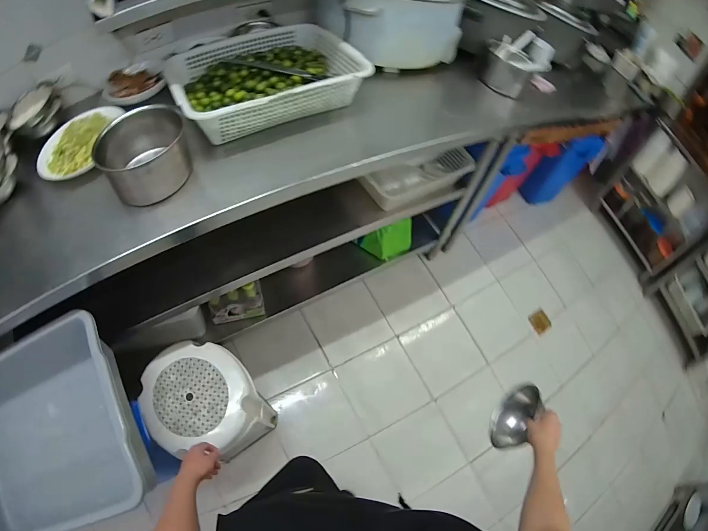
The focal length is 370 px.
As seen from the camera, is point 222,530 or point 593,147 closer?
point 222,530

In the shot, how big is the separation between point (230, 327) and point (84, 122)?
0.834 metres

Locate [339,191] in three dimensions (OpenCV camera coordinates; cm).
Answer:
(-4.3, -23.3, 112.5)

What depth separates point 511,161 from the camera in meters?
1.213

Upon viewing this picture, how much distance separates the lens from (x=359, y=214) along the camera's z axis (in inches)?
43.58

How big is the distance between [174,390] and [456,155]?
1.146 m

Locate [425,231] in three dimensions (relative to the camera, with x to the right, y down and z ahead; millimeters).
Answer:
(291, -138, 1465)

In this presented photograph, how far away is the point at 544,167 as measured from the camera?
5.175ft

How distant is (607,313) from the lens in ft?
5.069

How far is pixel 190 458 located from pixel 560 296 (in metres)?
1.714

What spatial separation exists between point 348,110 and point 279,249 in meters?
0.424

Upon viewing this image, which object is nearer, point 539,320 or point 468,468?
point 468,468

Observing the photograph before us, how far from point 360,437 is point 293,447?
0.243 m

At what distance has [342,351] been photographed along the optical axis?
54.42 inches

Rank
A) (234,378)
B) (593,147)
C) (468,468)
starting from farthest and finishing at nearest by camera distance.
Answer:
(593,147) → (468,468) → (234,378)

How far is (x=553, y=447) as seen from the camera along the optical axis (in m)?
0.502

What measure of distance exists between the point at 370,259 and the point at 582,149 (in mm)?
1217

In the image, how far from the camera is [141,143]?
622 millimetres

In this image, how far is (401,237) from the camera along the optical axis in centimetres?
139.9

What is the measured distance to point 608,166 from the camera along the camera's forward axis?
5.298 feet

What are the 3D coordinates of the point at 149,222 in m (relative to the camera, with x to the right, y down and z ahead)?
(-0.392, -0.091, 0.623)

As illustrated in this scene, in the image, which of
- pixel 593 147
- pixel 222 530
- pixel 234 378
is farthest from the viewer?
pixel 593 147
